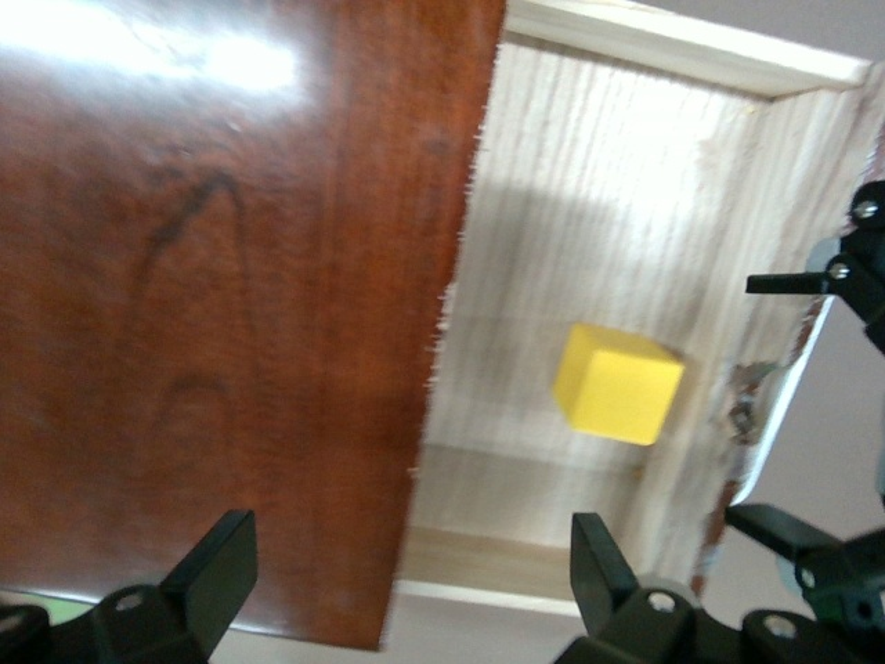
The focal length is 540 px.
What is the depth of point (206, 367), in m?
0.238
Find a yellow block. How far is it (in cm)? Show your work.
Position in the image: (616, 383)
Edges: (559, 369), (671, 400)
Size in pixels = sqrt((671 - 559)^2 + (400 - 369)^2) = 116 px
Actual size ≈ 6.4 cm
Distance = focal length * actual size / size in pixels = 540 * 6.4 / 116 = 29.8 cm
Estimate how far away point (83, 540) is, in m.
0.268
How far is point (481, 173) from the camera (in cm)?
29.2
